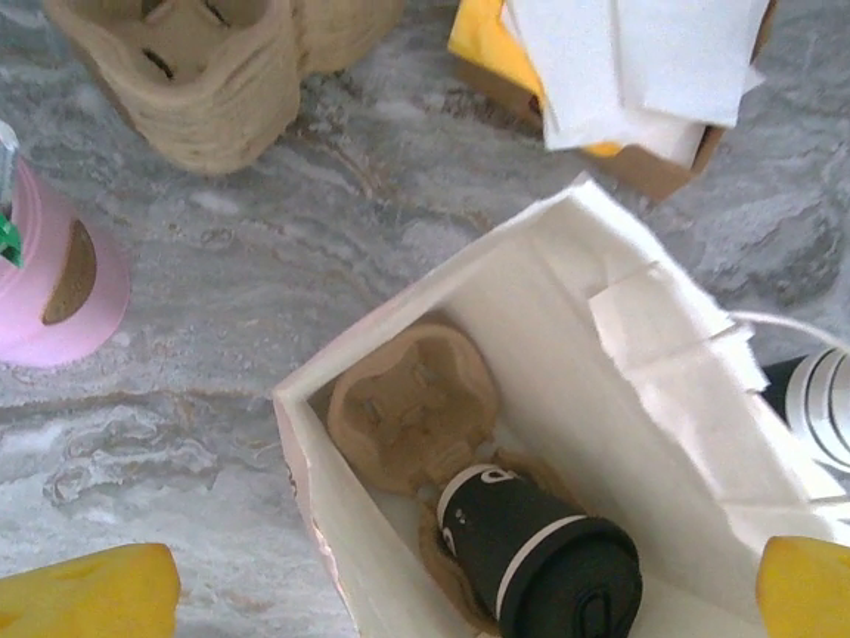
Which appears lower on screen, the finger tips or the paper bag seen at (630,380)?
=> the finger tips
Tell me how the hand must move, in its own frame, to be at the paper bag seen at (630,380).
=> 6.5 cm right; 3.4 cm down; 13.1 cm forward
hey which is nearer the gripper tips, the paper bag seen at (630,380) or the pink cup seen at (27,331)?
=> paper bag
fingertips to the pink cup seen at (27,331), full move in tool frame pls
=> 22.7 cm left; 4.6 cm down; 20.3 cm forward
